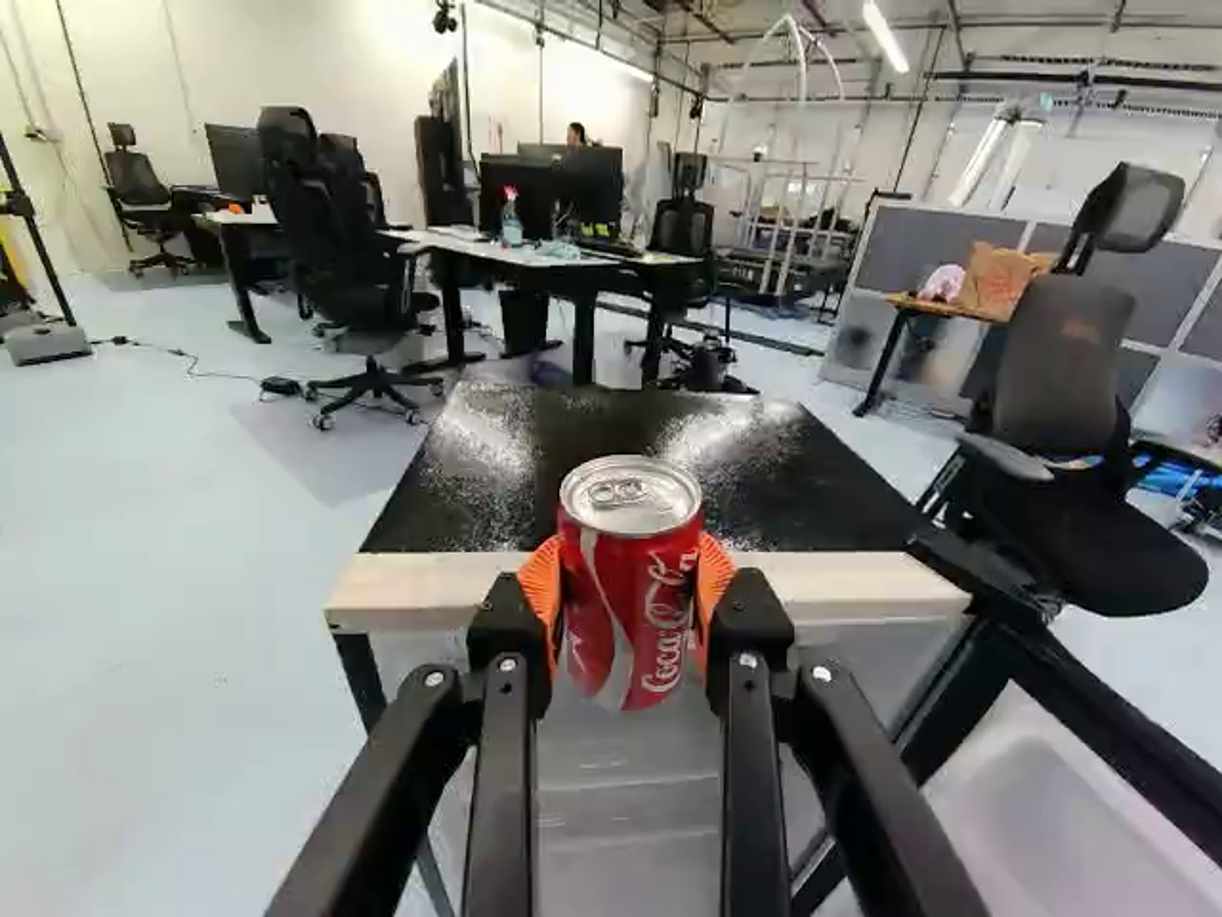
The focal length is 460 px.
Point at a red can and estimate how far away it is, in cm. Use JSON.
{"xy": [631, 507], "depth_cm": 17.5}
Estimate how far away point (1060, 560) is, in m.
1.01
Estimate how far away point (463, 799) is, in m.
0.41
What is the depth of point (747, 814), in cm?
8.9
